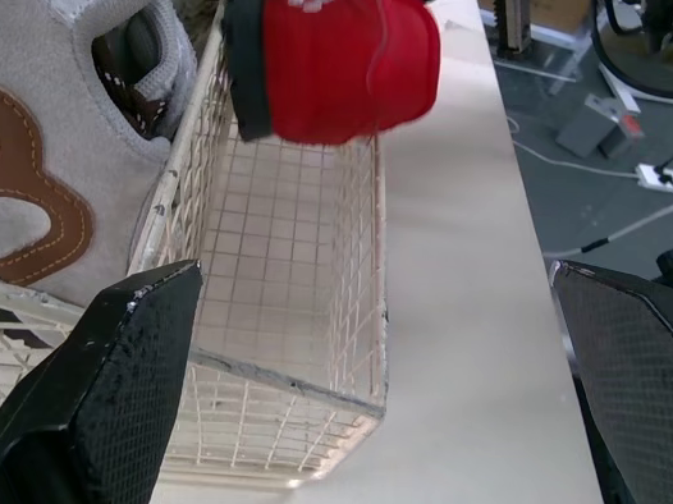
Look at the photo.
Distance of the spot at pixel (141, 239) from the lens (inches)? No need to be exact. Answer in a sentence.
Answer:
From the lens, the spot at pixel (141, 239) is about 5 inches away.
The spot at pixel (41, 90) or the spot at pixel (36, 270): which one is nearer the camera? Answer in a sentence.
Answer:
In the depth comparison of the spot at pixel (41, 90) and the spot at pixel (36, 270), the closer one is the spot at pixel (41, 90).
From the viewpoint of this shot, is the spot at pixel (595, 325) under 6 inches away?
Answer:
yes
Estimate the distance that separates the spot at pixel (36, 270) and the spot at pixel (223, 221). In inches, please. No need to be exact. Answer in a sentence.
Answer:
The real-world distance between the spot at pixel (36, 270) and the spot at pixel (223, 221) is approximately 6 inches.
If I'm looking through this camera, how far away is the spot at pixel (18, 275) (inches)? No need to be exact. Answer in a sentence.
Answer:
Seen from the camera, the spot at pixel (18, 275) lies at a depth of 5 inches.
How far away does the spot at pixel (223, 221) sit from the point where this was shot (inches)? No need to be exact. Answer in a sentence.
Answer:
The spot at pixel (223, 221) sits 11 inches from the camera.
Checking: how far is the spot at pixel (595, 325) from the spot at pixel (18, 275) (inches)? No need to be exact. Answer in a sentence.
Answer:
The direct distance between the spot at pixel (595, 325) and the spot at pixel (18, 275) works out to 5 inches.
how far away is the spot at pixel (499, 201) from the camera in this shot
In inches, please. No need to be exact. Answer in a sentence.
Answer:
Looking through the camera, the spot at pixel (499, 201) is about 14 inches away.
